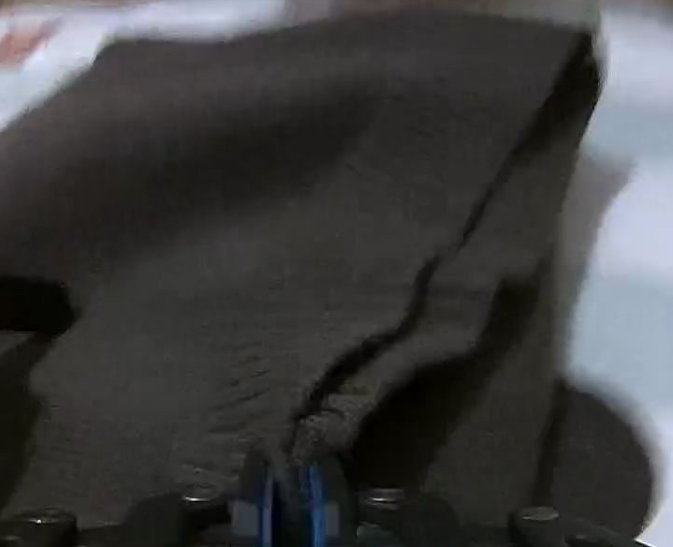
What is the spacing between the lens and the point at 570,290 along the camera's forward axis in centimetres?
29.2

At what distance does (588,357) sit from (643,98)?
0.602 ft

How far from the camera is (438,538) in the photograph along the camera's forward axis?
3.39 inches

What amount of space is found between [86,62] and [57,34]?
83 mm

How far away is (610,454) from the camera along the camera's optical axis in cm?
24.0

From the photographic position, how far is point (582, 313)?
0.28 m

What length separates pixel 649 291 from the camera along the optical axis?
0.933 ft

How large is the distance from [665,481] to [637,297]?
8.6 cm

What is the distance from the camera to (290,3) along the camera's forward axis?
1.648 ft

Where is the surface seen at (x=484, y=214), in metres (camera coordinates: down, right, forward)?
(-0.019, 0.048, 0.221)

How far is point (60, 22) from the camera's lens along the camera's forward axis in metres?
0.57

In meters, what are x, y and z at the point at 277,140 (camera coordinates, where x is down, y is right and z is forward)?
(-0.050, -0.022, 0.257)

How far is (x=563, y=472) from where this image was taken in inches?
9.41

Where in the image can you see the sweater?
(299,219)
